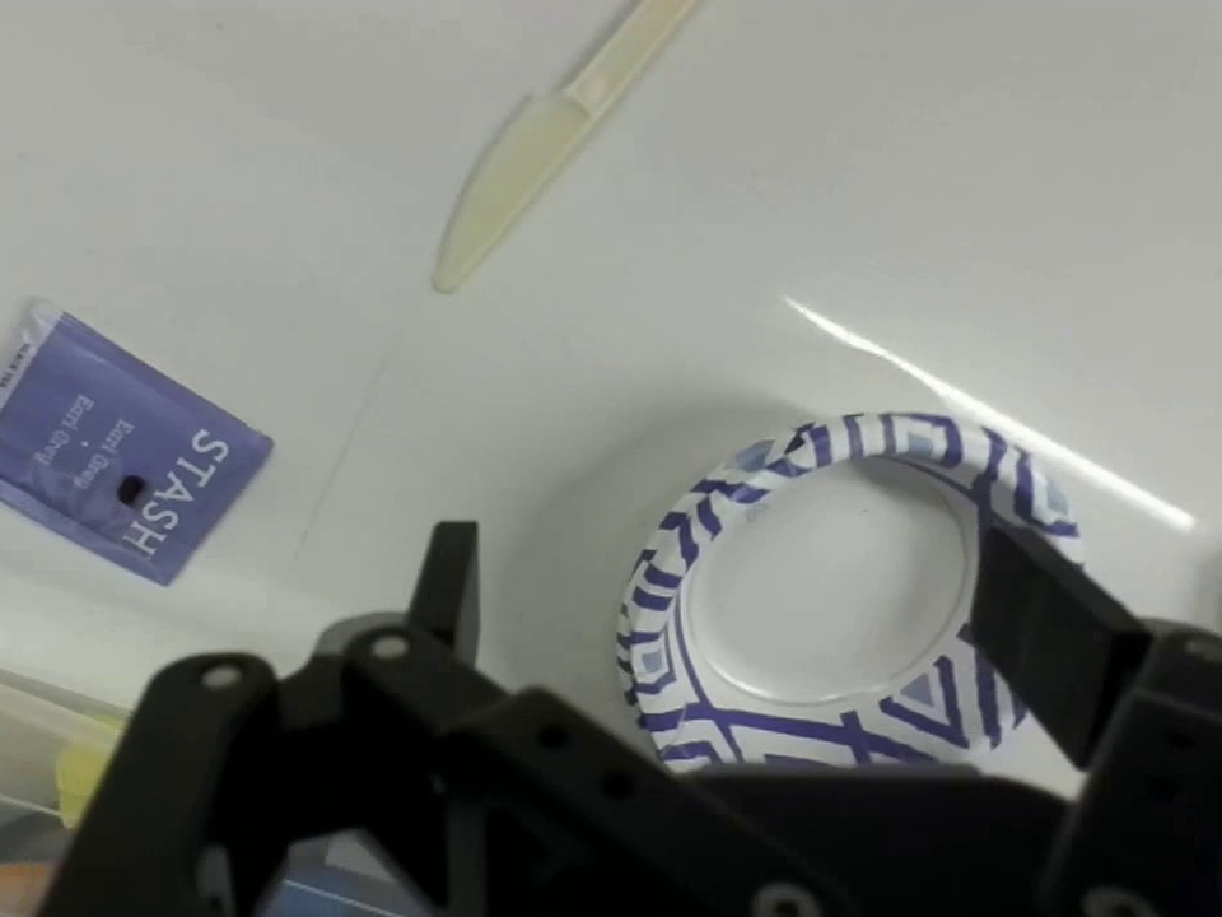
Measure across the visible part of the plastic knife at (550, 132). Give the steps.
Physical span ~ 1.8 cm
Opposite edges: (523, 109), (572, 151)
Apparent span = sqrt((572 - 523)**2 + (151 - 109)**2) = 65 px
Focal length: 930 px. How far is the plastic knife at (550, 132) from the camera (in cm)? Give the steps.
Depth = focal length * physical span / apparent span = 930 * 1.8 / 65 = 25.8 cm
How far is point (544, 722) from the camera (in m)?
0.093
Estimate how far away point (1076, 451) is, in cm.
32.3
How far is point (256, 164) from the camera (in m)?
0.267
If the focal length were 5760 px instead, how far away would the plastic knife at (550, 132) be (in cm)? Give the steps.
Depth = focal length * physical span / apparent span = 5760 * 1.8 / 65 = 159.5 cm
